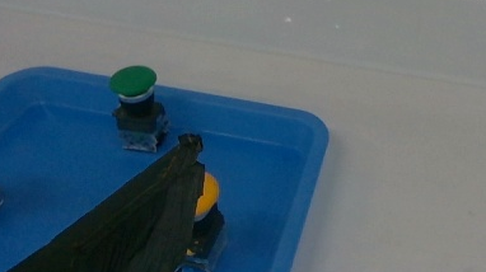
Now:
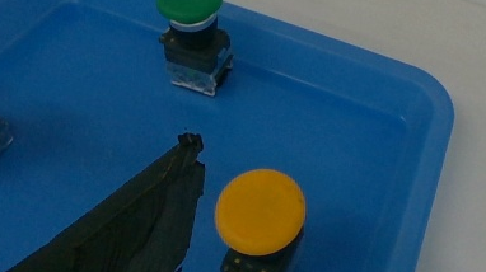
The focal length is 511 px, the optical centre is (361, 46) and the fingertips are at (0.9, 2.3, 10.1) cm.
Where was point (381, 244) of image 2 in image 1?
[279, 227]
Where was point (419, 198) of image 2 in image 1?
[303, 189]
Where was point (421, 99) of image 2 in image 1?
[306, 131]
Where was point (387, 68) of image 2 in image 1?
[280, 113]
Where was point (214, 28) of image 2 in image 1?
[152, 100]
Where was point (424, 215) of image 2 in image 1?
[307, 200]
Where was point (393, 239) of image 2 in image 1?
[286, 219]
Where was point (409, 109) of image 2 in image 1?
[299, 140]
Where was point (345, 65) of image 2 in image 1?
[250, 116]
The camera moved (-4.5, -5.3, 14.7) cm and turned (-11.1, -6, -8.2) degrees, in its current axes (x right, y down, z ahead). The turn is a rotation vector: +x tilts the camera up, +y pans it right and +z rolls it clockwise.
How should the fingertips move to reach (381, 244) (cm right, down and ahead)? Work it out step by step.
In image 1: (279, 227)
Lens distortion: small
Without the rotation = (279, 227) rotated by (11.1, 6, 8.2) degrees = (319, 111)
Shift in y = 111 − 244 = -133 px
Pixels from centre = 111 − 46 = 65 px
Depth = (focal length × move down − pixels from centre × move ahead) ÷ shift = (511 × (-5.3) − 65 × 14.7) ÷ (-133) = (-2708.3 − 955.5) ÷ (-133) = -3663.8 ÷ (-133) = 27.5 cm
Right of the camera = (x − centre x) × depth ÷ focal length = (381 − 361) × 27.5 ÷ 511 = 1.1 cm
Down from the camera = (y − centre y) × depth ÷ focal length = (244 − 46) × 27.5 ÷ 511 = 10.7 cm
From the fingertips = (right, down, depth) − fingertips = (1.1, 10.7, 27.5) − (0.9, 2.3, 10.1) = (0.2, 8.4, 17.4) cm
Between the fingers? no
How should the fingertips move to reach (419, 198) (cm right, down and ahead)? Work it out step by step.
In image 1: (303, 189)
Lens distortion: small
Without the rotation = (303, 189) rotated by (11.1, 6, 8.2) degrees = (346, 81)
Shift in y = 81 − 198 = -117 px
Pixels from centre = 81 − 46 = 35 px
Depth = (focal length × move down − pixels from centre × move ahead) ÷ shift = (511 × (-5.3) − 35 × 14.7) ÷ (-117) = (-2708.3 − 514.5) ÷ (-117) = -3222.8 ÷ (-117) = 27.5 cm
Right of the camera = (x − centre x) × depth ÷ focal length = (419 − 361) × 27.5 ÷ 511 = 3.1 cm
Down from the camera = (y − centre y) × depth ÷ focal length = (198 − 46) × 27.5 ÷ 511 = 8.2 cm
From the fingertips = (right, down, depth) − fingertips = (3.1, 8.2, 27.5) − (0.9, 2.3, 10.1) = (2.2, 5.9, 17.4) cm
Between the fingers? no
